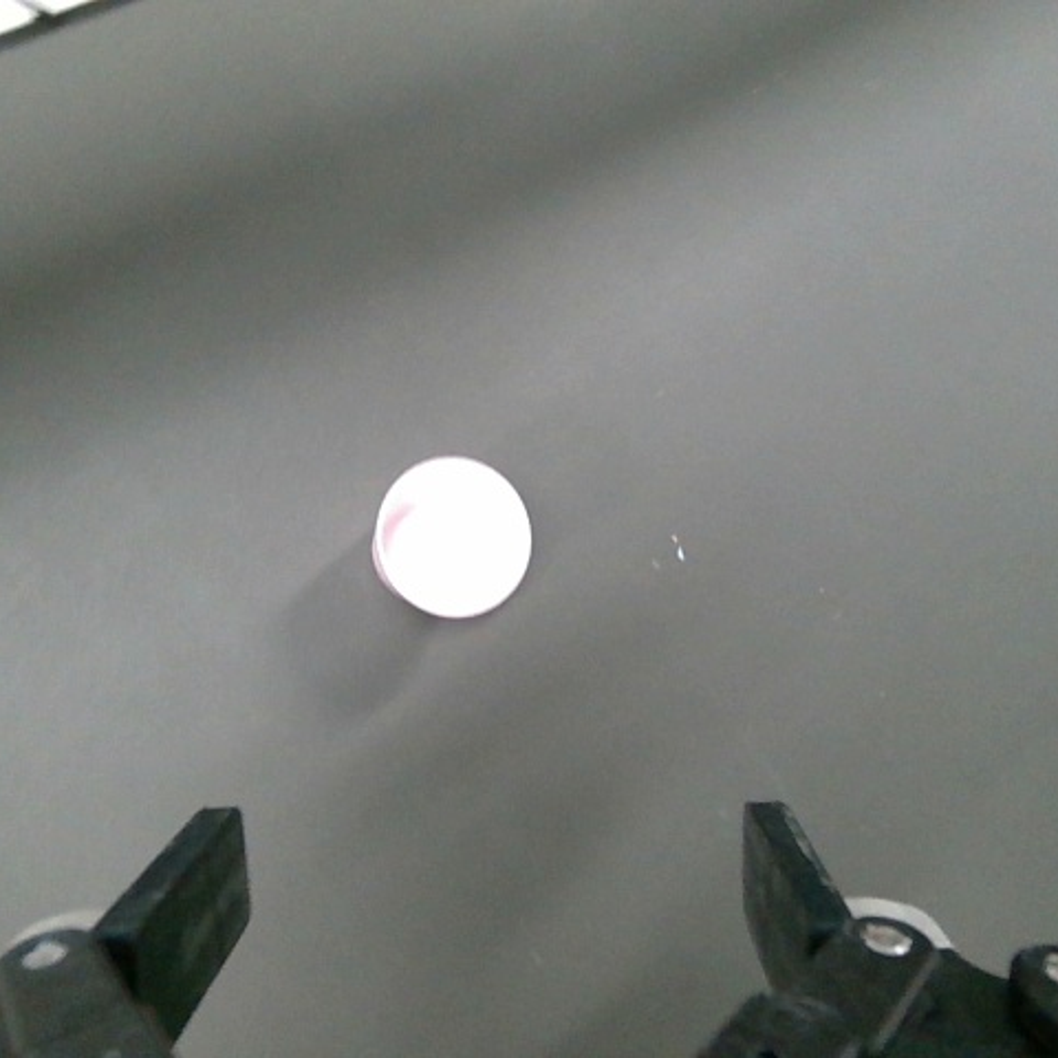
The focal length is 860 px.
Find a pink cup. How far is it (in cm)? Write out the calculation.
Location: (452, 536)
Endpoints: (381, 502), (525, 574)
Apparent size = √((525 − 381)² + (574 − 502)²) = 161 px
True size ≈ 7.9 cm
Distance = focal length × true size ÷ apparent size = 860 × 7.9 ÷ 161 = 42.2 cm
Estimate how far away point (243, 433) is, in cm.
46.1
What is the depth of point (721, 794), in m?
0.542
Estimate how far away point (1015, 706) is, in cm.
63.4
